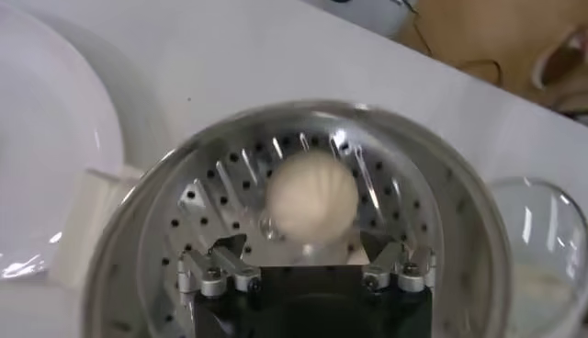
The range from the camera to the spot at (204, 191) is 25 centimetres.
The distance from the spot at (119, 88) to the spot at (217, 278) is 33 centimetres.
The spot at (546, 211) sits 51 centimetres from the camera.
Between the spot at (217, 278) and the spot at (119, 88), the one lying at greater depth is the spot at (119, 88).
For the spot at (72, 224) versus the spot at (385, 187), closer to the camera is the spot at (72, 224).
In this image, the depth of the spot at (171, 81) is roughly 38 centimetres.
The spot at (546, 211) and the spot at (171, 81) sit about 62 centimetres from each other.
